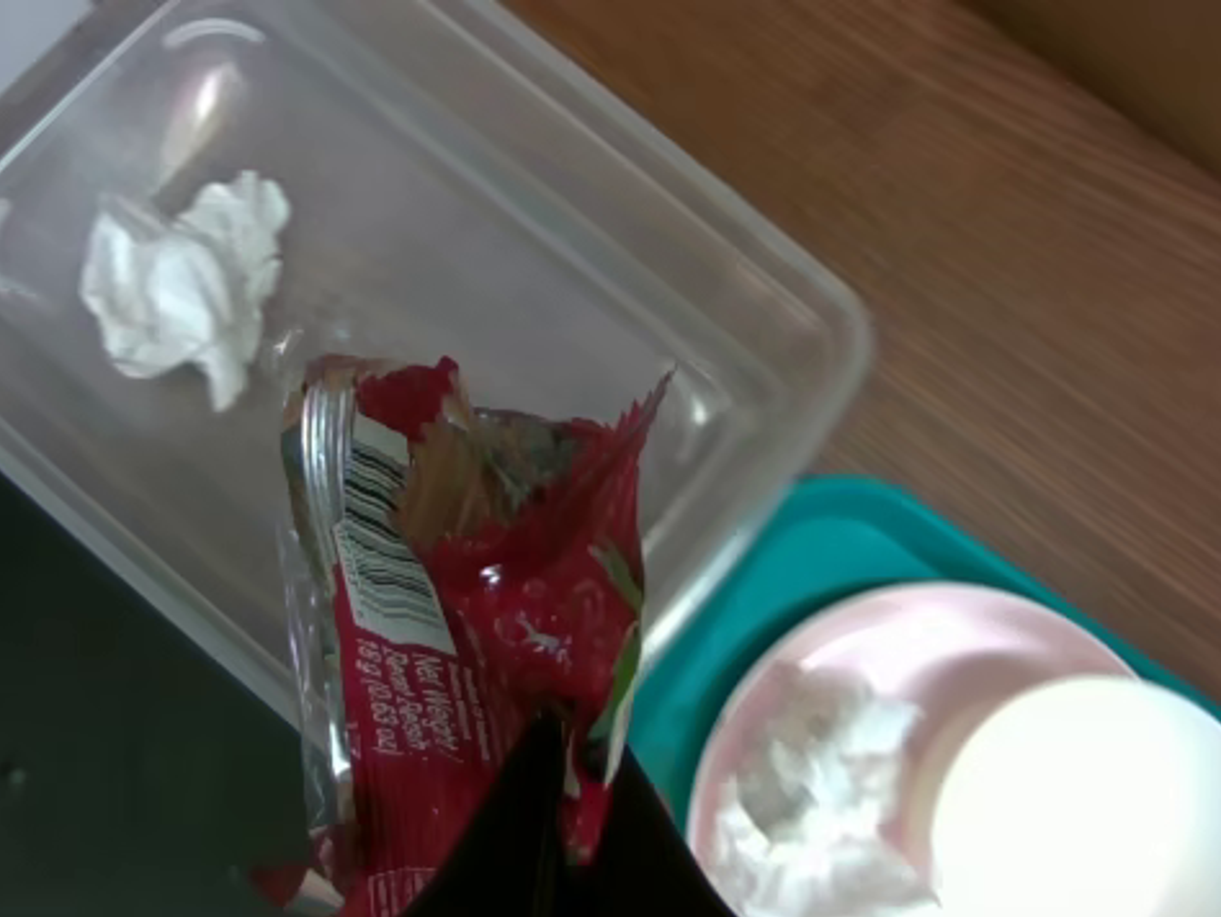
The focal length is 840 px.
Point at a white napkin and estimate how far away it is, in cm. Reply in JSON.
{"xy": [179, 274], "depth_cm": 27.2}
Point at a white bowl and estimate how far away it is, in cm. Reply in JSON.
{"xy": [1106, 807], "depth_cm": 27.2}
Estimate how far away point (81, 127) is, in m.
0.34
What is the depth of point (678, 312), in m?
0.33
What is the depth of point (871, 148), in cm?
35.6
